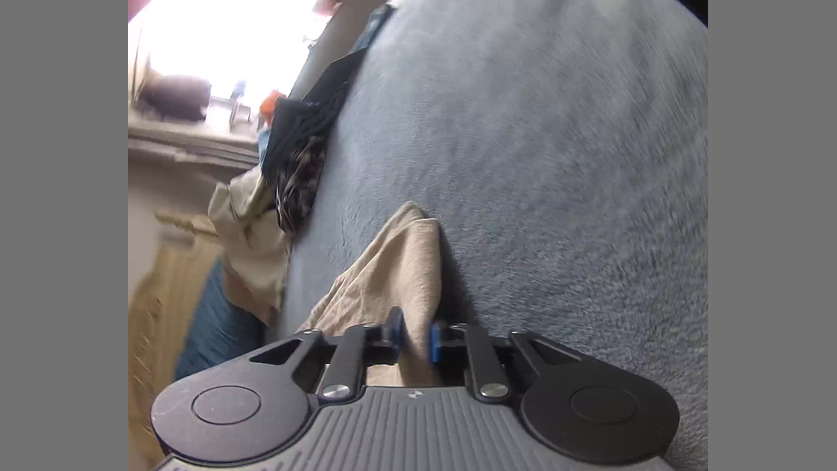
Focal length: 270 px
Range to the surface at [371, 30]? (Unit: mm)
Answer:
463
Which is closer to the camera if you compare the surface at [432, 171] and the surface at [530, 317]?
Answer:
surface at [530, 317]
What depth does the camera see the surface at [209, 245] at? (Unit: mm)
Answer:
1296
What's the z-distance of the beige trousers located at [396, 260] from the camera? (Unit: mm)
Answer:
161
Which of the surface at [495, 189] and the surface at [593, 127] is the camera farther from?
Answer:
surface at [495, 189]
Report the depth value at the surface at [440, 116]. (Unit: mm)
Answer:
189
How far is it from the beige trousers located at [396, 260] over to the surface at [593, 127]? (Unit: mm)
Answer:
129
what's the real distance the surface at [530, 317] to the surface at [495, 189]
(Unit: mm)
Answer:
67
